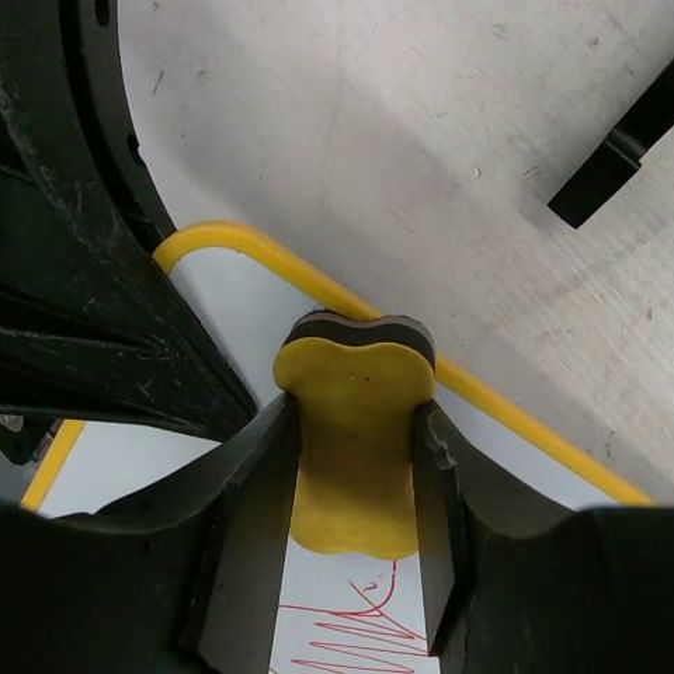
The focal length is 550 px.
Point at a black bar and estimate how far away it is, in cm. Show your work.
Pixel: (648, 113)
Opposite edges: (637, 101), (669, 128)
Span in the image = sqrt((669 - 637)^2 + (128 - 101)^2) = 42 px
True span ≈ 1.2 cm
Depth = focal length * true span / span in the image = 550 * 1.2 / 42 = 15.7 cm
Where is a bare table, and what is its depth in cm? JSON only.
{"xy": [395, 127], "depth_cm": 21.0}
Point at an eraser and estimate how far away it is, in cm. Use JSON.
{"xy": [353, 386], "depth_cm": 13.6}
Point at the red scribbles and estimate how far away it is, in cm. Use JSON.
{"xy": [374, 611], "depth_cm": 21.5}
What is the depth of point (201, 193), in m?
0.247
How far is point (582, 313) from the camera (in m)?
0.207
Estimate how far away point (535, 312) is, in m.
0.212
